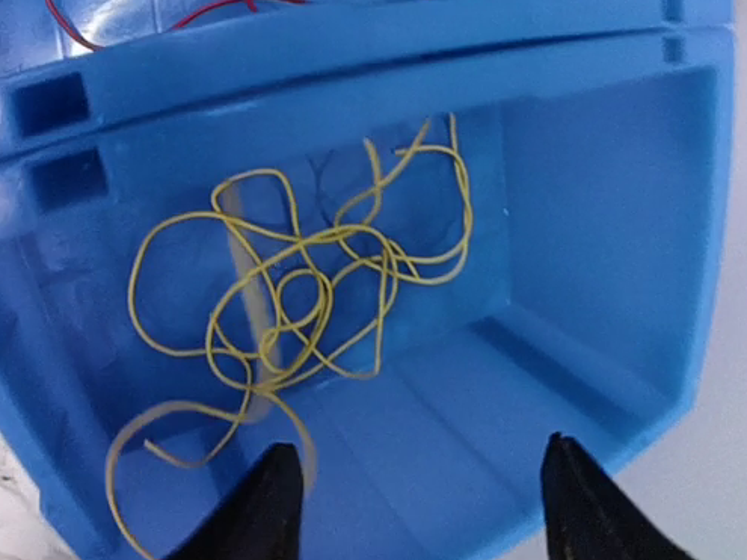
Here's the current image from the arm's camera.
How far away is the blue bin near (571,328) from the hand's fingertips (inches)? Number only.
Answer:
5.8
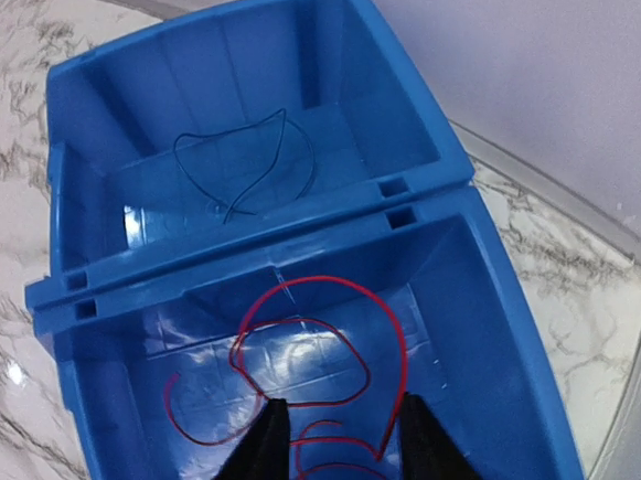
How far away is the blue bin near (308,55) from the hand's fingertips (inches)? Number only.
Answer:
8.7
